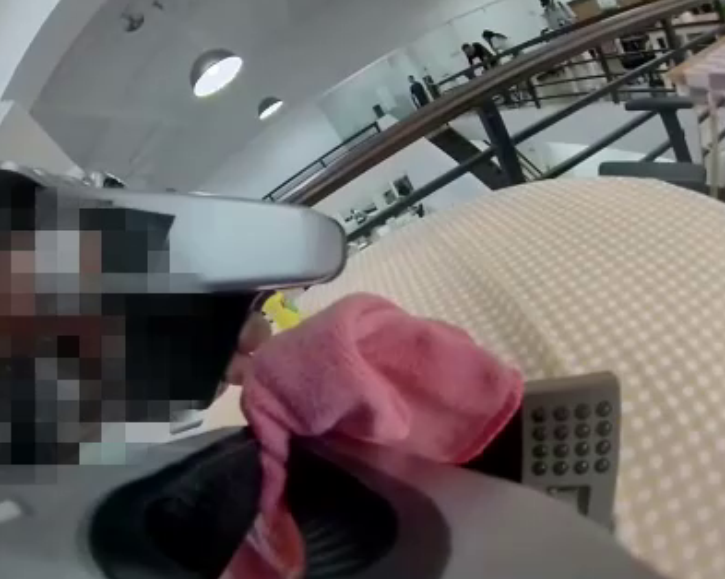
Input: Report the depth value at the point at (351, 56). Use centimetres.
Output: Depth: 458.7 cm.
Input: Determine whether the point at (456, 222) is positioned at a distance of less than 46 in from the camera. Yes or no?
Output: Yes.
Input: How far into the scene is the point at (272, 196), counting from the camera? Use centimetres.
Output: It's roughly 567.1 cm from the lens.
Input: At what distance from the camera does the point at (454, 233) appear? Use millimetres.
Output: Roughly 576 mm.
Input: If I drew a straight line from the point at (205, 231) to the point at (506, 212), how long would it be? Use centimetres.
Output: My estimate is 57.9 cm.
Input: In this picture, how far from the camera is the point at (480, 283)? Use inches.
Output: About 16.4 in from the camera.
